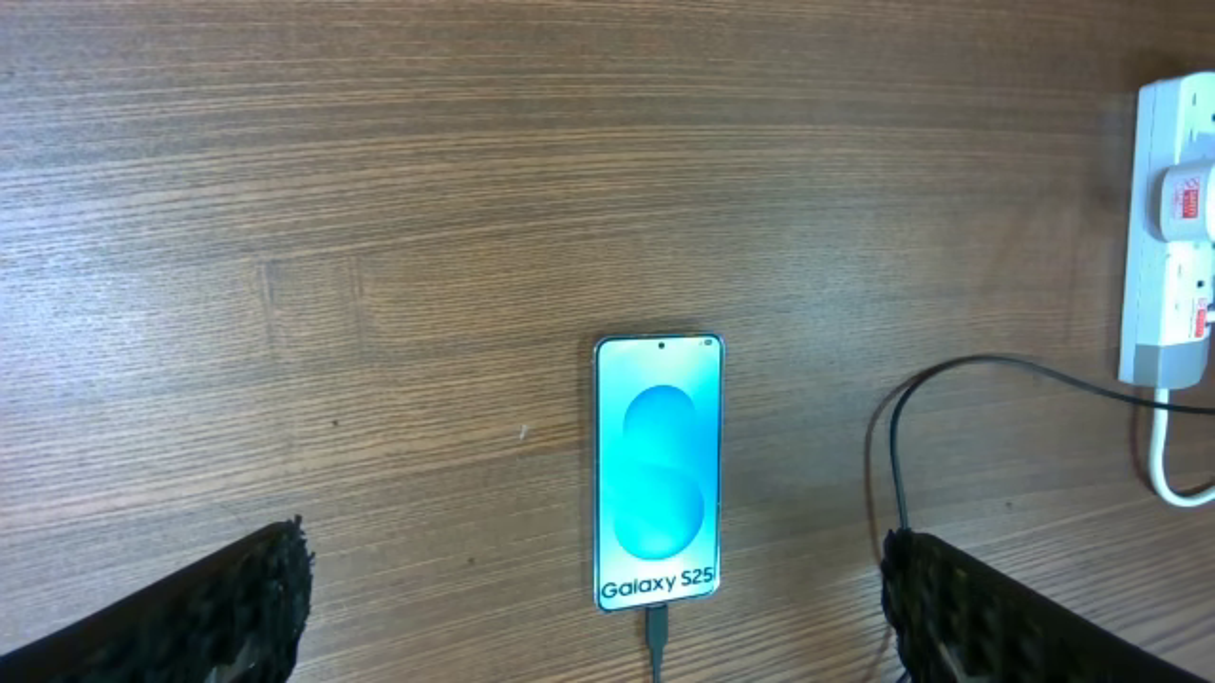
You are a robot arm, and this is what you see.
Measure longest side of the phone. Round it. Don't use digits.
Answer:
Six inches.
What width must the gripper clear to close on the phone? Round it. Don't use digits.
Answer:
Three inches.
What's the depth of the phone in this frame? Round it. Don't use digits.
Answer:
Twelve inches.
